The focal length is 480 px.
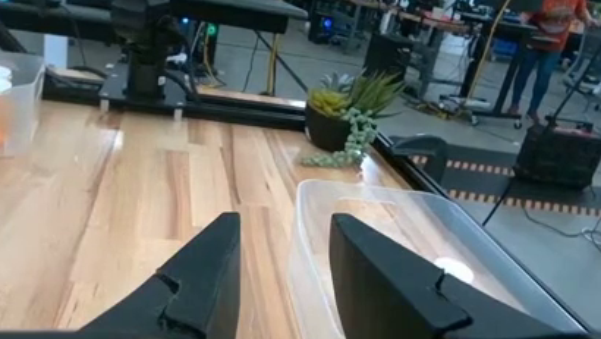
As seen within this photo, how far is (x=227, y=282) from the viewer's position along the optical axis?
0.08 metres

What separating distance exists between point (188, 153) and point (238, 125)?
0.14m

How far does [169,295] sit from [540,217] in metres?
3.10

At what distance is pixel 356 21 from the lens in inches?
191.53

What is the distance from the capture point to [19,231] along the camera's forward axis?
1.156 ft

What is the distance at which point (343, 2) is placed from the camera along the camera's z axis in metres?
4.81

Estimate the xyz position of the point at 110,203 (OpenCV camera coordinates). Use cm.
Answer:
(-17.6, 3.1, 42.4)

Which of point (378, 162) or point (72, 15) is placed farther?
point (72, 15)

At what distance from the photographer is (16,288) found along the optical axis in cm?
29.9

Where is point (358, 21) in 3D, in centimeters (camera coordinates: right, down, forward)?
(57.9, -151.8, 487.3)

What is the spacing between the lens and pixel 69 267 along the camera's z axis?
331 millimetres

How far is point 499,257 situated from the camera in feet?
1.22

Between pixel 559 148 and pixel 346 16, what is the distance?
243.9 cm

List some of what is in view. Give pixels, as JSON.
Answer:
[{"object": "white cap", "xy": [447, 270]}]

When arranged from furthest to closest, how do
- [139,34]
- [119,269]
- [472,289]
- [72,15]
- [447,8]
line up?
[447,8] > [72,15] > [139,34] > [119,269] > [472,289]

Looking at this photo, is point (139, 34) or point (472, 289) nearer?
point (472, 289)

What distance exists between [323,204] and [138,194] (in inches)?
7.26

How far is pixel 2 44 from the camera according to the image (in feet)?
1.93
